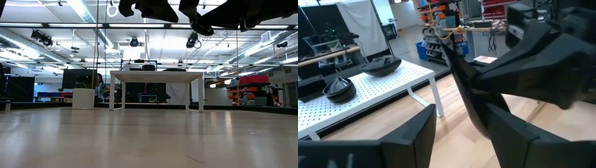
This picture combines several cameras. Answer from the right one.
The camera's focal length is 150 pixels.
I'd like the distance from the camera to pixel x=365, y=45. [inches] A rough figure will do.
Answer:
Close to 154 inches.
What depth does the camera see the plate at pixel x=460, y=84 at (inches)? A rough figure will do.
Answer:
Around 4 inches.
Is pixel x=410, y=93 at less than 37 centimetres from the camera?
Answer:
no
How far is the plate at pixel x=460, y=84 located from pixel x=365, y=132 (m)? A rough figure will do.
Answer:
roughly 0.42 metres
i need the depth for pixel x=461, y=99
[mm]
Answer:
I'd estimate 484 millimetres.
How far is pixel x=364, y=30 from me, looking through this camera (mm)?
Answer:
It's roughly 3786 millimetres from the lens.
